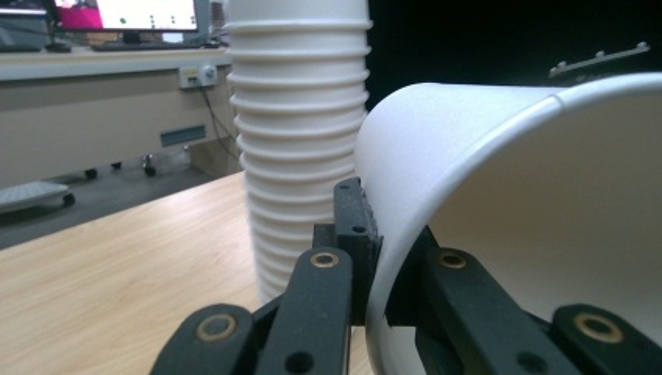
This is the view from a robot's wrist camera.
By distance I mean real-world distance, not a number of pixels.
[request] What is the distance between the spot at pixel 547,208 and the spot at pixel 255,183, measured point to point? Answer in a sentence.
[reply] The Euclidean distance from the spot at pixel 547,208 to the spot at pixel 255,183 measures 15.9 centimeters.
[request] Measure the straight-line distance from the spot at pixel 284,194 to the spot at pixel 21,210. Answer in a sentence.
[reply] Between the spot at pixel 284,194 and the spot at pixel 21,210, the distance is 204.1 centimeters.
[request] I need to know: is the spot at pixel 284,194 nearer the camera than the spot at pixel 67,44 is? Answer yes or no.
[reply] yes
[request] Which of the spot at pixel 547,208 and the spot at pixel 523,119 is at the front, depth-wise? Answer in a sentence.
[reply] Weighing the spot at pixel 547,208 against the spot at pixel 523,119 for camera distance, the nearer is the spot at pixel 523,119.
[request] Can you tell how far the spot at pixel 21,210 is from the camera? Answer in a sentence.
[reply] The spot at pixel 21,210 lies at roughly 162.2 centimeters from the camera.
